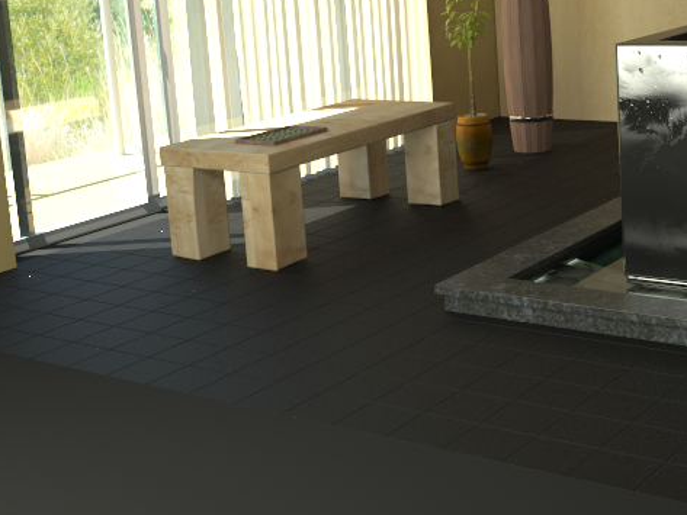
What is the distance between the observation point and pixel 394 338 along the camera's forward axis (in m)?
3.62

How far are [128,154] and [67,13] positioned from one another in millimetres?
638

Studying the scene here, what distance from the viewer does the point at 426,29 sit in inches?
255

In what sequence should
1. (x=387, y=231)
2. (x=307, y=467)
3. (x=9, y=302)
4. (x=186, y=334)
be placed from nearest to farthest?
(x=307, y=467)
(x=186, y=334)
(x=9, y=302)
(x=387, y=231)

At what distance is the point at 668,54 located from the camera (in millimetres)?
3568

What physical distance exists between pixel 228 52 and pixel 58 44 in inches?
29.1

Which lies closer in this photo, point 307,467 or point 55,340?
point 307,467

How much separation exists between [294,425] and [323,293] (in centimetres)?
106

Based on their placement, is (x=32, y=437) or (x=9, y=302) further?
(x=9, y=302)

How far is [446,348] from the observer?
138 inches

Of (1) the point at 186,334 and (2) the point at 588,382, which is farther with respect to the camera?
(1) the point at 186,334

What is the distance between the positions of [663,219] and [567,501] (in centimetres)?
137

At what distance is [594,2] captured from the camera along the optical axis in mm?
6632

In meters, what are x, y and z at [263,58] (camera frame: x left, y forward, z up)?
(0.35, 5.59, 0.86)

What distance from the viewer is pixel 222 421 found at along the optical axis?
3153 millimetres

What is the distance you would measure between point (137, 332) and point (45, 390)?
1.50 ft

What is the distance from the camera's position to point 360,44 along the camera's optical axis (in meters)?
6.10

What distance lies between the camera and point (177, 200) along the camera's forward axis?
4.62 m

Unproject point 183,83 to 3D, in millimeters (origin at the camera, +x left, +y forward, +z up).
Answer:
(642, 5219, 703)

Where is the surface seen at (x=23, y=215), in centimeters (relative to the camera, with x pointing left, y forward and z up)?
(119, 496, 16)

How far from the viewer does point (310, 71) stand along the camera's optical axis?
583 centimetres

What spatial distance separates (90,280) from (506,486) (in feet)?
7.25

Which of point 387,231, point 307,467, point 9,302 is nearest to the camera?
point 307,467
